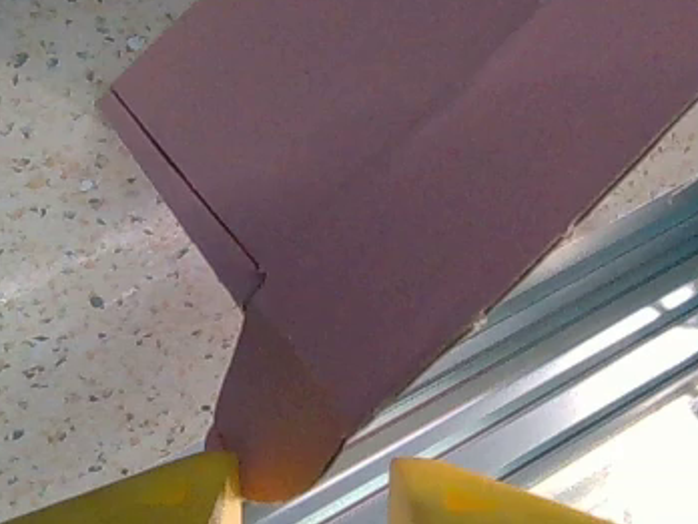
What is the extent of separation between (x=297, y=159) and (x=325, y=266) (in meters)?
0.025

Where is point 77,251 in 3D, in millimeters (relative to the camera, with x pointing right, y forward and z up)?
(-77, 218, 3)

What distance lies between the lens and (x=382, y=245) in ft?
0.328

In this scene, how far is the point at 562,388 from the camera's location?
0.327 metres

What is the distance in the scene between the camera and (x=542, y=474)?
1.120ft

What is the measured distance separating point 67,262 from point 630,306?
8.82 inches

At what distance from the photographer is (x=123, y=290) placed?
229 mm

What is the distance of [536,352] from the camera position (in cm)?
31.4

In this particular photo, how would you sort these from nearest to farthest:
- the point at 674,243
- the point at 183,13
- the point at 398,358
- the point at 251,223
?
the point at 398,358 < the point at 251,223 < the point at 183,13 < the point at 674,243

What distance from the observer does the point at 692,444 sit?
14.96 inches

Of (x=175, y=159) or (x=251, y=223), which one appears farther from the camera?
(x=175, y=159)

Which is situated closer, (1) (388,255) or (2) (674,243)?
(1) (388,255)

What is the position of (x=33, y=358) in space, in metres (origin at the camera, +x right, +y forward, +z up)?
(-0.092, 0.225, -0.028)

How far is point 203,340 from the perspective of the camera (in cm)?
24.7

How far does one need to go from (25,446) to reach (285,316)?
16.9 centimetres

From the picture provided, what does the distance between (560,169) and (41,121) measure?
0.152 metres

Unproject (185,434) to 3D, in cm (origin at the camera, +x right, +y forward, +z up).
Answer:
(-5.4, 25.8, -5.7)

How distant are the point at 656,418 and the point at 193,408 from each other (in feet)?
0.708

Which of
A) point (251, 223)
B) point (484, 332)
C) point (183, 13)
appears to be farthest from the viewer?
point (484, 332)

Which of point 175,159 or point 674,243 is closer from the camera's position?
point 175,159

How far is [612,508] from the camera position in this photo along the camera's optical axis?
0.372 meters

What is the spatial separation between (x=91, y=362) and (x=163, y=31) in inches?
3.96

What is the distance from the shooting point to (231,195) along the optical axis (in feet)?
0.411
